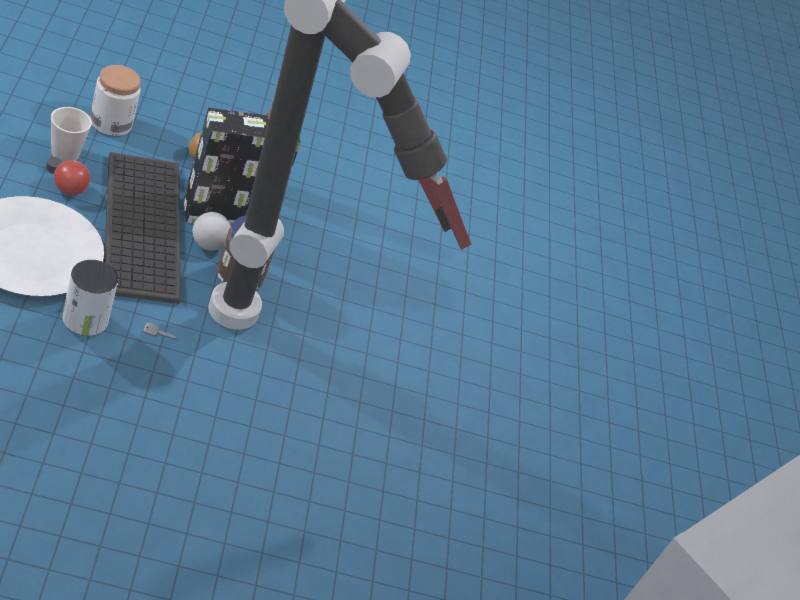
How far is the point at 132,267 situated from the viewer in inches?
88.68

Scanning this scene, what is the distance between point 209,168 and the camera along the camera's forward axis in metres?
2.31

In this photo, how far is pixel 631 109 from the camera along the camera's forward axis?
314.5 centimetres

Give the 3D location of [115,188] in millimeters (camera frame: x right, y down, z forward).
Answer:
(-514, -202, 2371)

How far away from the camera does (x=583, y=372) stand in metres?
2.45

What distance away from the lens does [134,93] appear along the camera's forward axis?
2.44 metres

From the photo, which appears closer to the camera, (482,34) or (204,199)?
(204,199)

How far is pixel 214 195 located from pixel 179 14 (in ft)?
2.16

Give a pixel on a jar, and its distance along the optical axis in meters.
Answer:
(115, 100), 2.427 meters

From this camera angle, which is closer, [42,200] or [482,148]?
[42,200]

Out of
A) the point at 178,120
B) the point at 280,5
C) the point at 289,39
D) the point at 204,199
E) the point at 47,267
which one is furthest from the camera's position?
the point at 280,5

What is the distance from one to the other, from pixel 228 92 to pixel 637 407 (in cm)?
104.5

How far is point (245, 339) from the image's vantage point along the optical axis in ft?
7.34

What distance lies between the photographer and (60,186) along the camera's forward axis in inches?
91.14

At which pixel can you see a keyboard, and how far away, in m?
(143, 227), 2.328 m

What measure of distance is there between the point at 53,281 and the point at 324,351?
0.47 metres

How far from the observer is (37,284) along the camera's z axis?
7.108ft

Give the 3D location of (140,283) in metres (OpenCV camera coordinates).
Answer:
(-0.441, -0.028, 2.228)

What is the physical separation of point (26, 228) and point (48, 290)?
15.9cm
